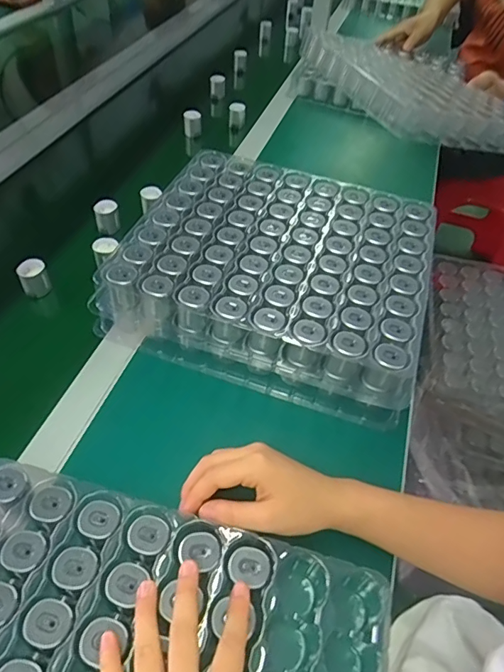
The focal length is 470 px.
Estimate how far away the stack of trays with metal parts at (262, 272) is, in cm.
56.4
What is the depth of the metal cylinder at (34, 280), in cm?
56.5
